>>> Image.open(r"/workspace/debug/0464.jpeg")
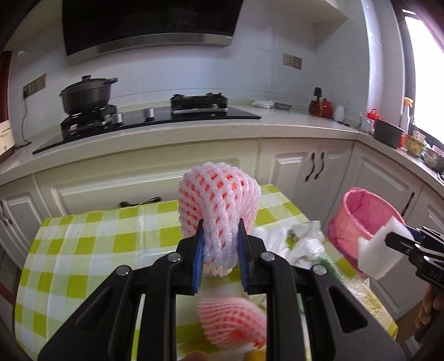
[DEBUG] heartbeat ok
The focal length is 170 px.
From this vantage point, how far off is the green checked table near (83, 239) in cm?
31 cm
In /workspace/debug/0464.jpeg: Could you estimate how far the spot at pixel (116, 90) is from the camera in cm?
71 cm
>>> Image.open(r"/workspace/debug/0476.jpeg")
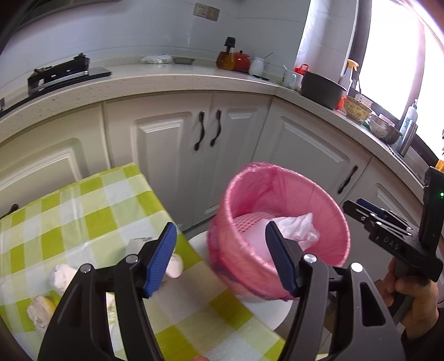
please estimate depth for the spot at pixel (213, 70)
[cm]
54 cm
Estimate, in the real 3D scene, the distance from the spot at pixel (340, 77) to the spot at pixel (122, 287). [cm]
125 cm
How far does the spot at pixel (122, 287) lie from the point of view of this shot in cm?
5 cm
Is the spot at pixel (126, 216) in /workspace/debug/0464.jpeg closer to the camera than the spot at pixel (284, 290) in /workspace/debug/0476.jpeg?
No
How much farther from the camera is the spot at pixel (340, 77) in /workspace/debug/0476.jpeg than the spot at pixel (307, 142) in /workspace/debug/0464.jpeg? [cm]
16 cm
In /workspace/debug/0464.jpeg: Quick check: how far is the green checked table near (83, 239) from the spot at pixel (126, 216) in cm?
14 cm
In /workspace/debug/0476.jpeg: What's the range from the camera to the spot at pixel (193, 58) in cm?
79 cm
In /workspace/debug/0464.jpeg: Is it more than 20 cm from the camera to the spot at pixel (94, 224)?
Yes
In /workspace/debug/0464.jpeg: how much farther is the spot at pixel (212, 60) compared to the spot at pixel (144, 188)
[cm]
34 cm
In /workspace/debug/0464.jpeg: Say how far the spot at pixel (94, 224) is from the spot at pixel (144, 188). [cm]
18 cm
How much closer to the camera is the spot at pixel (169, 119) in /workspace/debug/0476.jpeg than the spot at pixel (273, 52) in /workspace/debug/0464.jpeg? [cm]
45 cm
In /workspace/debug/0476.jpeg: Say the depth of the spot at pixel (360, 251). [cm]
48 cm
